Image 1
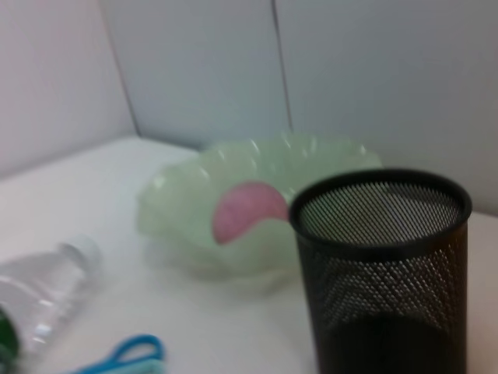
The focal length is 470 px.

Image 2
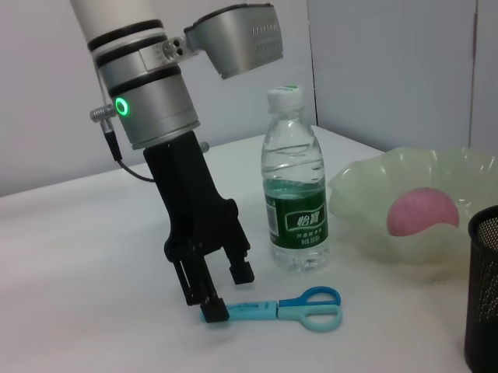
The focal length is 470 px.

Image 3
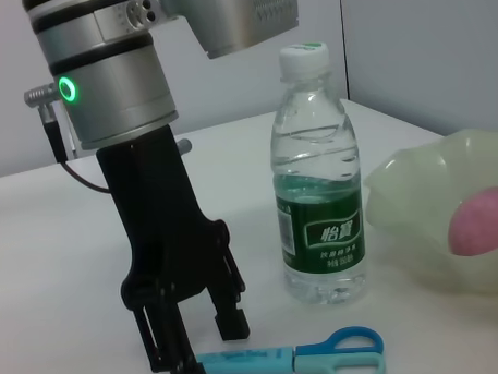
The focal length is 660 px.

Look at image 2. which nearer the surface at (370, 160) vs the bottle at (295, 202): The bottle at (295, 202)
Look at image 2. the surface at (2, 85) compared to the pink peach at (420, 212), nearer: The pink peach at (420, 212)
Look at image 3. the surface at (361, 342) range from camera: 42.5 cm
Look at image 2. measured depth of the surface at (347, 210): 48.5 cm
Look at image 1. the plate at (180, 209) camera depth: 45.1 cm
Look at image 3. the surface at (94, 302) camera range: 51.6 cm
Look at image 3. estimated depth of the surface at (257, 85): 93.0 cm
